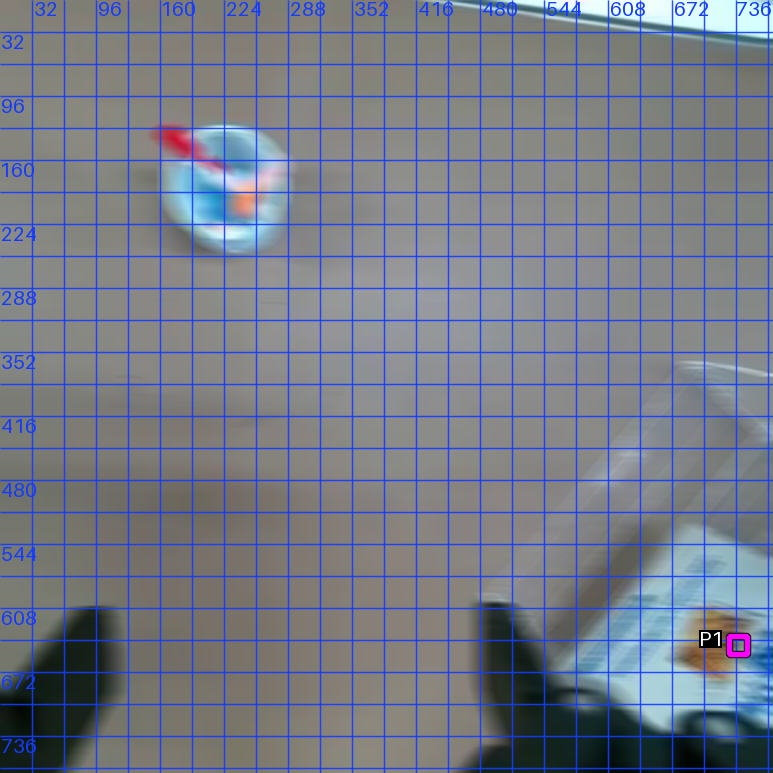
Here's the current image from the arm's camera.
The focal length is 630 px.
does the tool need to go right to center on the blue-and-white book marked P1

yes

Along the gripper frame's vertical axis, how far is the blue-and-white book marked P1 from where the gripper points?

0.167 m down

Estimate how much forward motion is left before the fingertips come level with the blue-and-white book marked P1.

0.283 m

